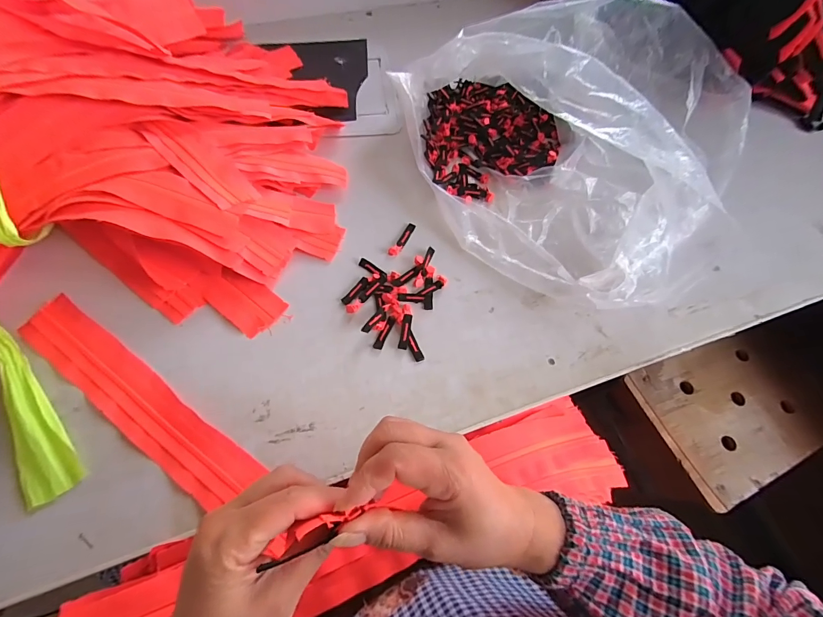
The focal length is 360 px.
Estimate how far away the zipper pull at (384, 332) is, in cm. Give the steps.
Edges: (393, 316), (375, 349)
Actual span ≈ 4.8 cm
Span in the image = √((393 − 375)² + (349 − 316)²) = 38 px
Depth = focal length × actual span ÷ span in the image = 360 × 4.8 ÷ 38 = 45.5 cm
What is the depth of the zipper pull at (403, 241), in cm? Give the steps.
Edges: (414, 224), (390, 256)
Actual span ≈ 5.8 cm
Span in the image = √((414 − 390)² + (256 − 224)²) = 40 px
Depth = focal length × actual span ÷ span in the image = 360 × 5.8 ÷ 40 = 52.2 cm
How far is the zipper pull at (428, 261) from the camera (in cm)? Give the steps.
Edges: (432, 247), (422, 276)
Actual span ≈ 4.3 cm
Span in the image = √((432 − 422)² + (276 − 247)²) = 31 px
Depth = focal length × actual span ÷ span in the image = 360 × 4.3 ÷ 31 = 49.9 cm
